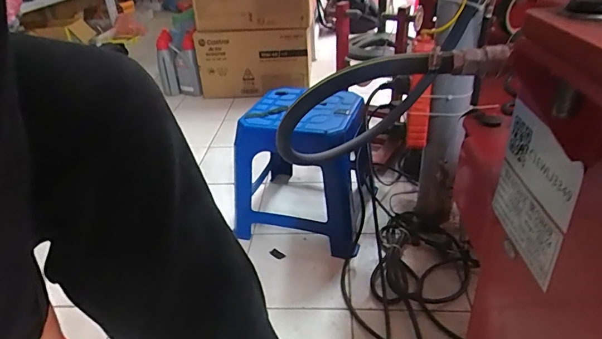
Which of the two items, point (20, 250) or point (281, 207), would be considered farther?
point (281, 207)

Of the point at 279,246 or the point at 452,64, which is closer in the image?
the point at 452,64

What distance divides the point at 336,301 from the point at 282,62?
3.549 feet

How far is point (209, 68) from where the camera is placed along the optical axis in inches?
63.68

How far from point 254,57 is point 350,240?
0.994 meters

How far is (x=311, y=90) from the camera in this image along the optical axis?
0.400 m

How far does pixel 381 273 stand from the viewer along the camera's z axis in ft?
2.507

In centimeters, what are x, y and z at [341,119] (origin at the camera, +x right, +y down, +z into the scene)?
(7.9, -9.7, 81.1)

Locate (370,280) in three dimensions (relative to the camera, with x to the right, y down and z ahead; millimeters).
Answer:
(128, 206, 775)

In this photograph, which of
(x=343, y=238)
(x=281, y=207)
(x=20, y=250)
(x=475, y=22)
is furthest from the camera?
(x=281, y=207)

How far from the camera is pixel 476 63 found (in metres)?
0.334

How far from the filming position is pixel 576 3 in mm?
169

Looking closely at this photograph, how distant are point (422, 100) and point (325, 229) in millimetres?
310

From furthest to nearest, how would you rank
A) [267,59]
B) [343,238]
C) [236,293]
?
1. [267,59]
2. [343,238]
3. [236,293]

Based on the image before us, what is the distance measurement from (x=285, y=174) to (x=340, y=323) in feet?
1.638

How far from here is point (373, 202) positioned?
0.899m

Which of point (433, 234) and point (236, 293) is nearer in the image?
point (236, 293)

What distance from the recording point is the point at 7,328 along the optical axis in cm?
22.5

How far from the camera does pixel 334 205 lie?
2.711 ft

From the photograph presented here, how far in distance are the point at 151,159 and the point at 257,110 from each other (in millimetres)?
564

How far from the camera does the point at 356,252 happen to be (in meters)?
0.855

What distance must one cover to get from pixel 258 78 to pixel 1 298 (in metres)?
1.493

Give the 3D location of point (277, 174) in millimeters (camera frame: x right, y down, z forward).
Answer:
(-62, 13, 1122)
